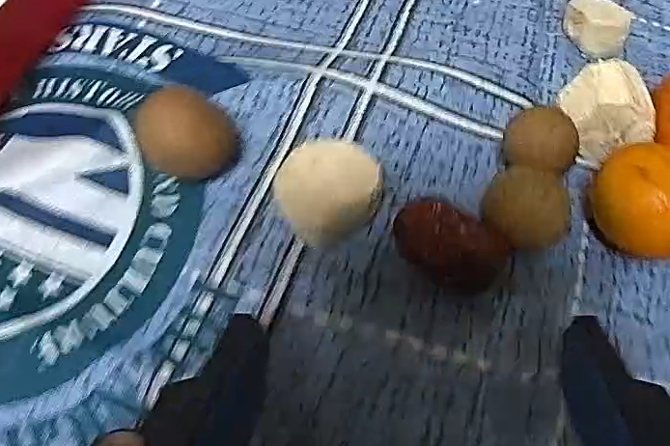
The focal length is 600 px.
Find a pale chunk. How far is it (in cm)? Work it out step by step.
Position in the image: (325, 188)
Opposite edges: (289, 226), (366, 149)
Size in the image = √((366 - 289)² + (226 - 149)²) = 109 px
True size ≈ 2.7 cm
Distance from the camera = focal length · true size / size in the image = 600 · 2.7 / 109 = 14.9 cm
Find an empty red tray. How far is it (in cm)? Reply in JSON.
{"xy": [32, 32], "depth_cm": 16.0}
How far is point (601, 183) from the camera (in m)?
0.148
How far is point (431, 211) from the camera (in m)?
0.139
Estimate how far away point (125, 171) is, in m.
0.150
